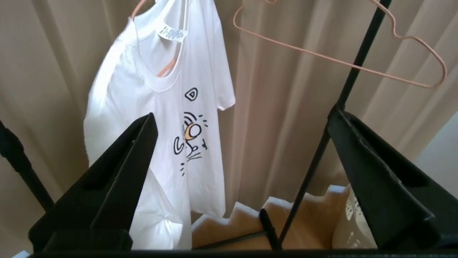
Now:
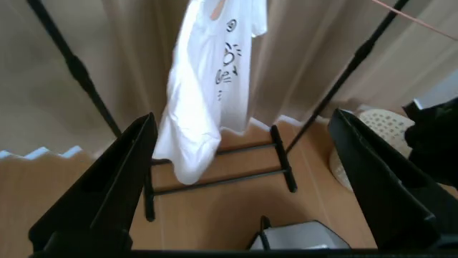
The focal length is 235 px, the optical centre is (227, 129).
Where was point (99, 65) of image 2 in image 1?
[56, 148]
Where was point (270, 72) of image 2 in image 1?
[248, 149]
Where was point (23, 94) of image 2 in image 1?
out of view
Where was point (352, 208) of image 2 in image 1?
out of view
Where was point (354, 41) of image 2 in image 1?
[326, 112]
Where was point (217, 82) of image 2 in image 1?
[176, 152]
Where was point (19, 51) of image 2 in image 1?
out of view
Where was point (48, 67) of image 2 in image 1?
out of view
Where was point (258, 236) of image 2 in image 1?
out of view
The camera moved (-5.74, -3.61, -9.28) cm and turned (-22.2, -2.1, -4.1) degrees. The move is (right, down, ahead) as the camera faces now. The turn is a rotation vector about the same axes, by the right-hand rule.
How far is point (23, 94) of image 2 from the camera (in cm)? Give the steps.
Same point in image 1: out of view, so can't triangulate
Depth ~ 81.2 cm
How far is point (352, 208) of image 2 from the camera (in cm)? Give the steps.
Same point in image 1: out of view, so can't triangulate
Depth ~ 122.1 cm
